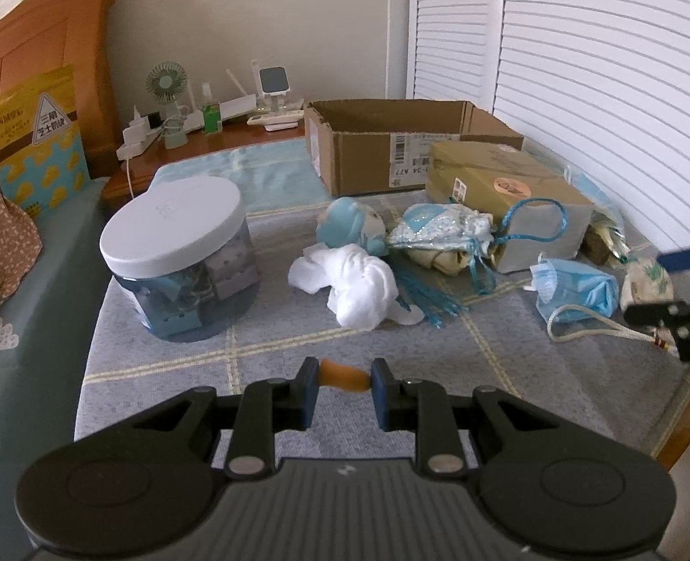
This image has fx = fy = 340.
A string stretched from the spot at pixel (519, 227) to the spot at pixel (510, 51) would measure 476 mm.
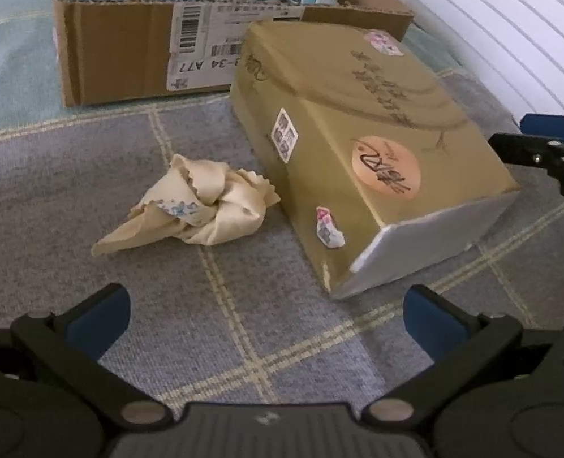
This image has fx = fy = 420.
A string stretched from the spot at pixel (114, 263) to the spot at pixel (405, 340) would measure 135 mm.
